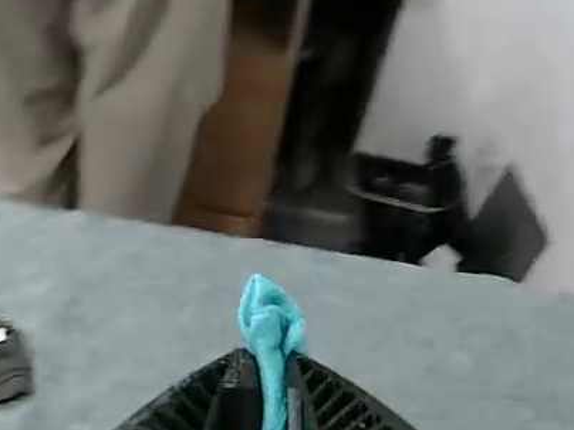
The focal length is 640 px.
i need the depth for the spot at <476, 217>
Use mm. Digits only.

1577

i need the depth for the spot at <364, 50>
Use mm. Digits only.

1549

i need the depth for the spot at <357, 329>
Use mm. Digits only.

543

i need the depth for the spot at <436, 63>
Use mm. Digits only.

1597

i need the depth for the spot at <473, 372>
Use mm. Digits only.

521

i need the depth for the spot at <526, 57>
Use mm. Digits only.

1426

